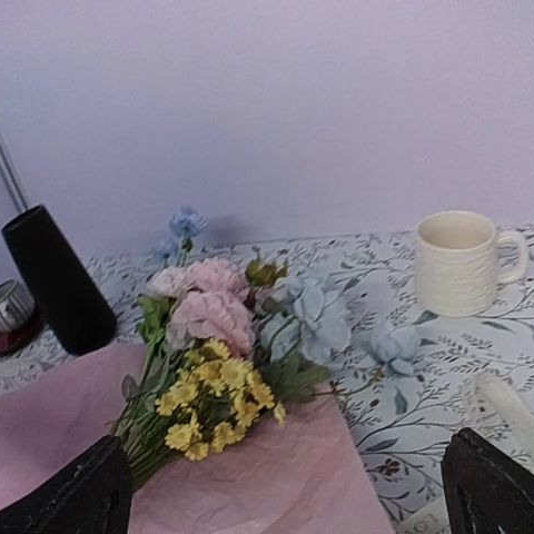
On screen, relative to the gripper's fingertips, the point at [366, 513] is lower.
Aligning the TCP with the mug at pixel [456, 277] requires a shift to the right.
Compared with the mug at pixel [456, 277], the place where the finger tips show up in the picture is lower.
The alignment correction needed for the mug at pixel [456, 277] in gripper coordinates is 17.5 cm to the right and 7.4 cm down.
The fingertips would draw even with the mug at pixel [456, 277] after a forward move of 25.1 cm.
